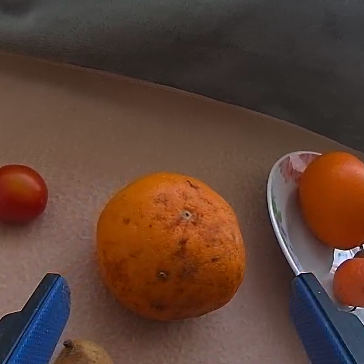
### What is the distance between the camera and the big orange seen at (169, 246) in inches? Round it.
6in

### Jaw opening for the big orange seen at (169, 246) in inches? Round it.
3in

